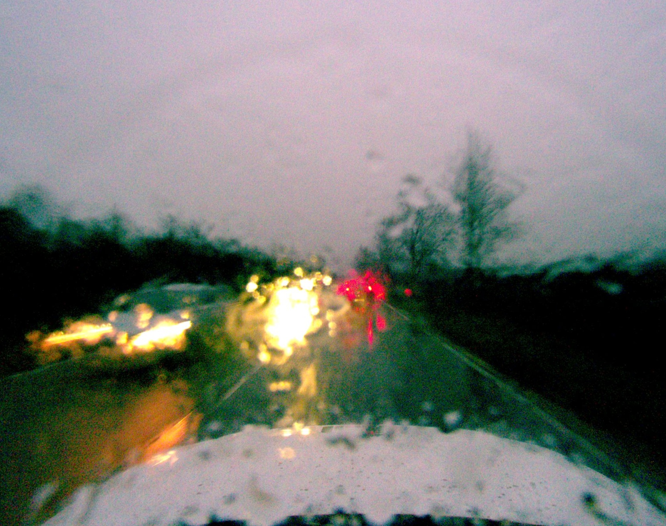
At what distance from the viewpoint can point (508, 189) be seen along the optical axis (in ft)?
54.2

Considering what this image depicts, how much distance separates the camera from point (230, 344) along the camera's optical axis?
9259mm

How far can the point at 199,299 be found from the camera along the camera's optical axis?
946cm

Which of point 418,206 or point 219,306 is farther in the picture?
point 418,206

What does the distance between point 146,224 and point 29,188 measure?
7.40 meters

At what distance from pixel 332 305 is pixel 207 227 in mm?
18731

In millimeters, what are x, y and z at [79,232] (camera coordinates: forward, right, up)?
(15867, -9968, 1145)

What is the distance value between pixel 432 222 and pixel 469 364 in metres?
27.4

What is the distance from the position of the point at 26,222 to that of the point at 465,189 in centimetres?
1802

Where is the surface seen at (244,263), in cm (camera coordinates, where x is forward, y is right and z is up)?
(3875, -865, -9)

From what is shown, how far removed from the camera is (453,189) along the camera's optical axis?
1997 cm

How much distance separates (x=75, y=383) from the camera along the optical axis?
5.94 meters

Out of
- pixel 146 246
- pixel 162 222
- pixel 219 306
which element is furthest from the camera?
pixel 162 222

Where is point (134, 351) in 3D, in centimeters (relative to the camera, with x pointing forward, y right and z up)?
(684, -342, -152)

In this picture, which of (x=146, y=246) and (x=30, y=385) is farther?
(x=146, y=246)

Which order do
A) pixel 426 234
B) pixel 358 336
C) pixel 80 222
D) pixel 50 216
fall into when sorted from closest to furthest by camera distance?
pixel 50 216
pixel 80 222
pixel 358 336
pixel 426 234

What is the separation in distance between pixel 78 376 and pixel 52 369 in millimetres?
1250

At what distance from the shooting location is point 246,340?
9671 mm

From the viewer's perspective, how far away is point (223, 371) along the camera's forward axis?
6.73m

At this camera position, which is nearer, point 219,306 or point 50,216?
point 219,306

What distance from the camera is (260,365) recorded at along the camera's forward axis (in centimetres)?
706

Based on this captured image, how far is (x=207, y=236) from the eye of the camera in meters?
33.9

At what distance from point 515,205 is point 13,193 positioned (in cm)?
1973
